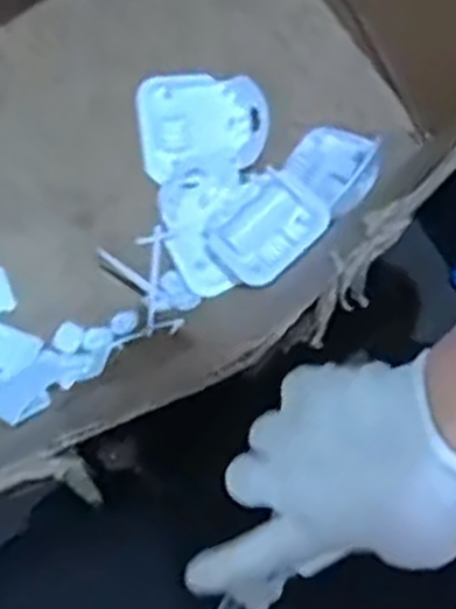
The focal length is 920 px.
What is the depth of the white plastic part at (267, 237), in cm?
74.8
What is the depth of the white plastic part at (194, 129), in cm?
78.0
